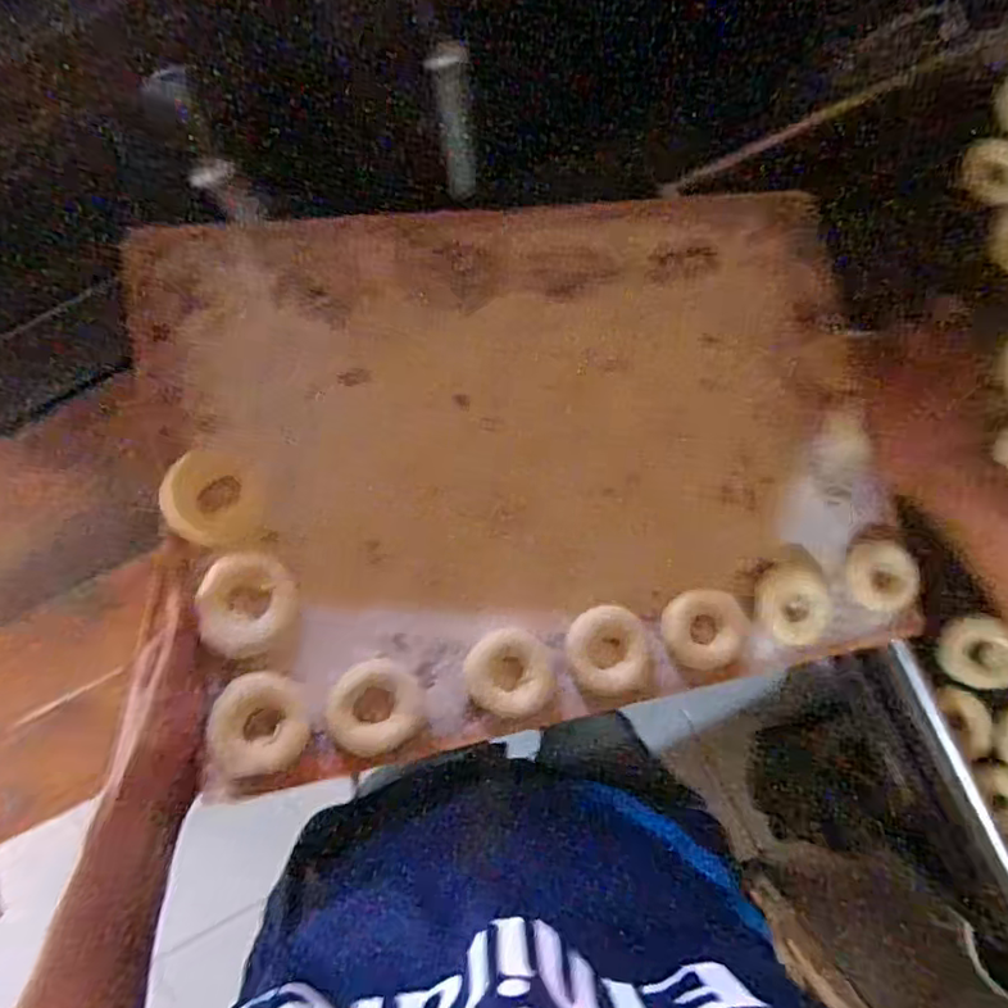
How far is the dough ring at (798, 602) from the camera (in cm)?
61.6
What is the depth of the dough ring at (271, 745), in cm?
51.1
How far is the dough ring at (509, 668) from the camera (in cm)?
55.3
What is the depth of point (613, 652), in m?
0.56
